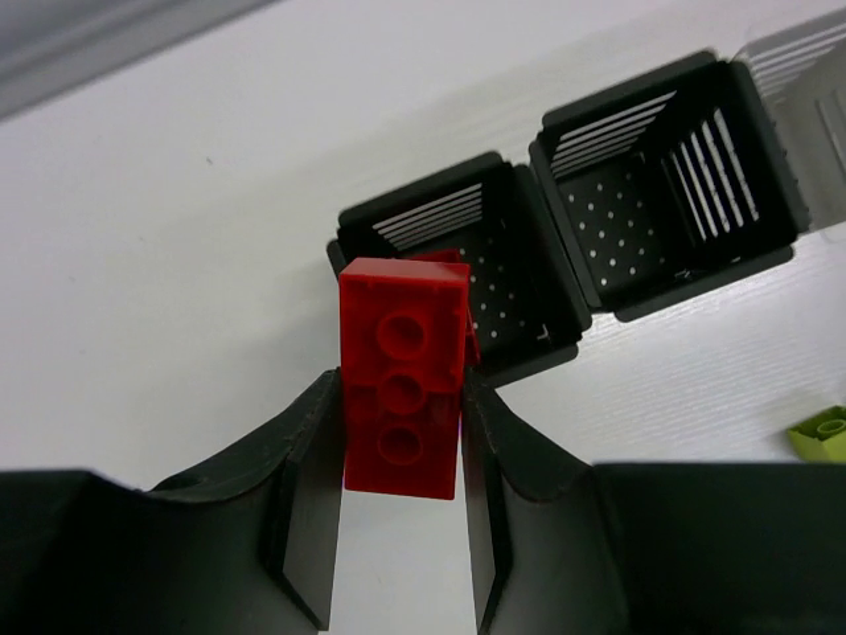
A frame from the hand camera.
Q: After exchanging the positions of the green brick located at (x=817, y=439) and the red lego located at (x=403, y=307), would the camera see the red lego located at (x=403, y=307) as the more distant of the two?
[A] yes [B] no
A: A
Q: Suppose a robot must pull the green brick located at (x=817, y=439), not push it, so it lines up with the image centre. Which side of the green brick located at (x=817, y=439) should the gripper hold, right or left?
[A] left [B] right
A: A
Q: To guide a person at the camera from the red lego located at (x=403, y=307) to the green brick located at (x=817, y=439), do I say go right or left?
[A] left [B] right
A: B
